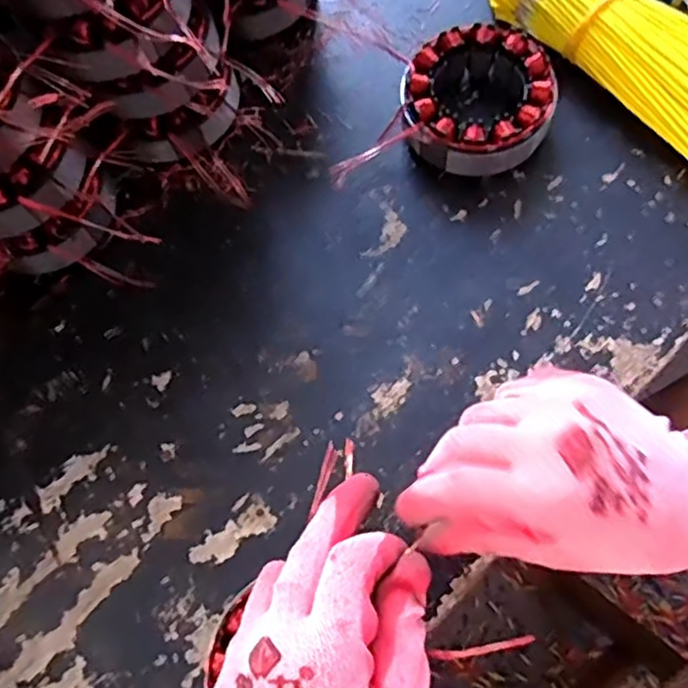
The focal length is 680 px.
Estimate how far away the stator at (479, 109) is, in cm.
41.0
